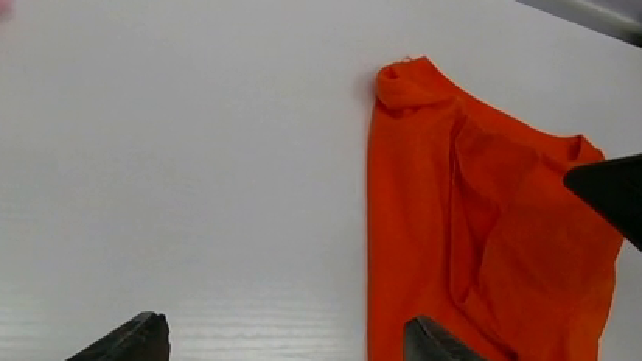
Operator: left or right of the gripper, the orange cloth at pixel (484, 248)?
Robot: right
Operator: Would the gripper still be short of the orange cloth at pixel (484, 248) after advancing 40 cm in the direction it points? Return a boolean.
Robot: false
